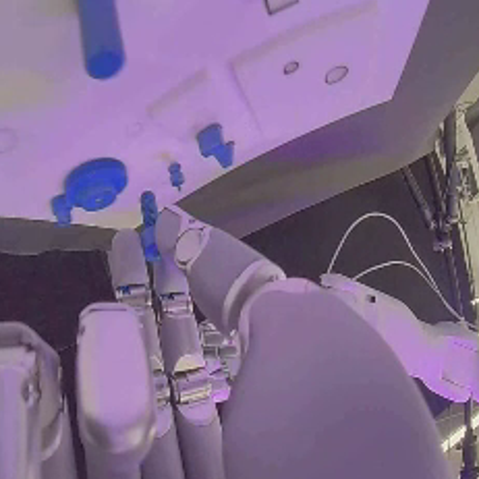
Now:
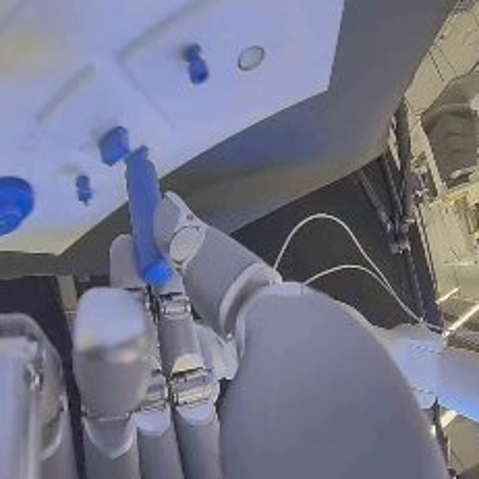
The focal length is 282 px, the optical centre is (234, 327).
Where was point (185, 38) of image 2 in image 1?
[288, 55]
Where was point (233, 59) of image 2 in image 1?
[322, 74]
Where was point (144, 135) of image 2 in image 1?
[234, 131]
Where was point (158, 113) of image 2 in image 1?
[250, 113]
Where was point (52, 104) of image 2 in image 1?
[165, 99]
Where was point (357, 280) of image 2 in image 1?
[406, 277]
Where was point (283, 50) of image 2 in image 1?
[361, 68]
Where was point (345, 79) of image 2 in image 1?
[406, 93]
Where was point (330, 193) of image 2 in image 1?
[379, 189]
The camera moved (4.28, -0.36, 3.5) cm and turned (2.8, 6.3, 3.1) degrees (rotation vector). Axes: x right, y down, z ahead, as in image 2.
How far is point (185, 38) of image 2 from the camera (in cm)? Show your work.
In image 1: (288, 55)
Lens distortion: too large to triangulate
Depth ≈ 14.2 cm
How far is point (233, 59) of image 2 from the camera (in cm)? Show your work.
In image 1: (322, 74)
Lens distortion: too large to triangulate
Depth ≈ 17.5 cm
